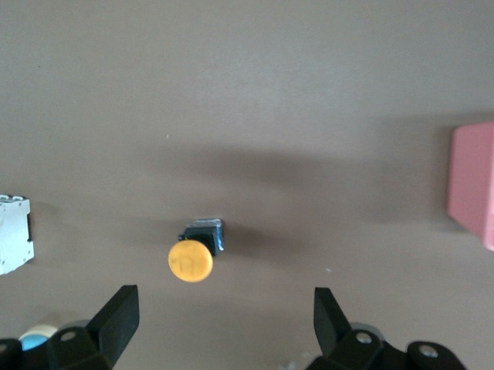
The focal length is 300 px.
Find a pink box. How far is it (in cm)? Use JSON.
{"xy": [472, 182], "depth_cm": 26.4}
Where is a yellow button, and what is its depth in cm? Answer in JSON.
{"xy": [191, 258], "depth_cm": 25.8}
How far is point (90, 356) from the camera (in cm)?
8.7
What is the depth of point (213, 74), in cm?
30.1
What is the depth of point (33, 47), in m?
0.31
